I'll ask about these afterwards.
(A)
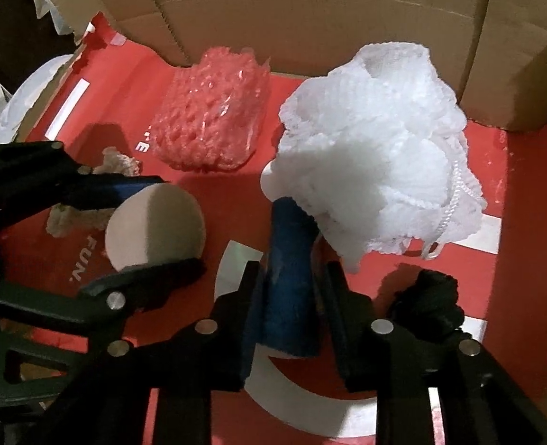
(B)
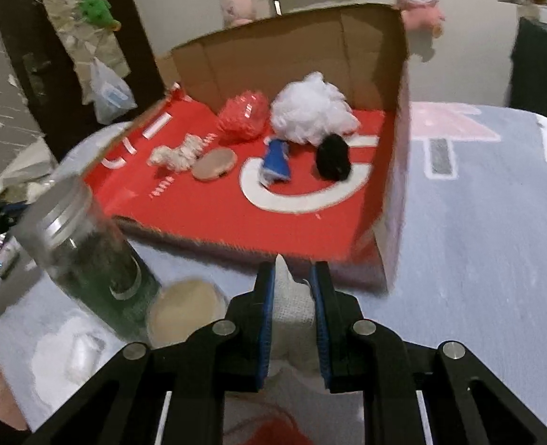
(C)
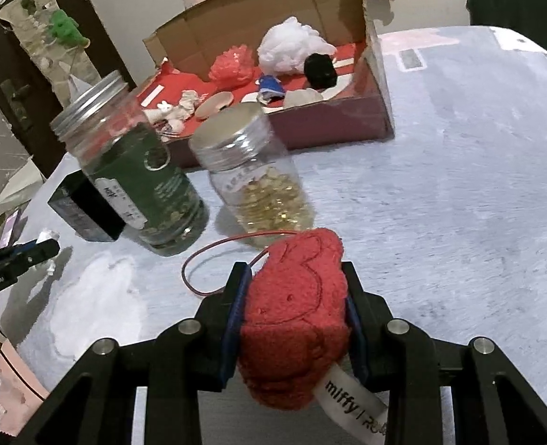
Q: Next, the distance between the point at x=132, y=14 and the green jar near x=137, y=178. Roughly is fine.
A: 160 cm
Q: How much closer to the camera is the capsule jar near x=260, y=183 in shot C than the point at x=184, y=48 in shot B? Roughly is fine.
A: 24 cm
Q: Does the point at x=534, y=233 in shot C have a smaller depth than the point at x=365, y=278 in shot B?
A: yes
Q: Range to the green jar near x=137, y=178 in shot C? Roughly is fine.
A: 16 cm
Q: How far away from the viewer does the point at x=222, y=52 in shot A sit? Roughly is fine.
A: 13 cm
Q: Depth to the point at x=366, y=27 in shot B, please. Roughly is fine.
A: 26 cm
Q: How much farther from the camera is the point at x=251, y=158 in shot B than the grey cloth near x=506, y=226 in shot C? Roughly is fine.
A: 21 cm
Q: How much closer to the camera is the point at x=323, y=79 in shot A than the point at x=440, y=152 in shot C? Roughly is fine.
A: 6 cm
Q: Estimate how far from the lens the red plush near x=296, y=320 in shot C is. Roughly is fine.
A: 9 cm
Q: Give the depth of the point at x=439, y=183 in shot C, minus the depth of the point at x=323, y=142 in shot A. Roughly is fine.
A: 5 cm
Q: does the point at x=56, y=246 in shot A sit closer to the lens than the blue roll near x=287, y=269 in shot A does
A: no
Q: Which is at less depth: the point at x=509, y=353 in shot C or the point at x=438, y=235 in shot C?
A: the point at x=509, y=353 in shot C
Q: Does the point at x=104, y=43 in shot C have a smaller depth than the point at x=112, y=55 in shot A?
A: no
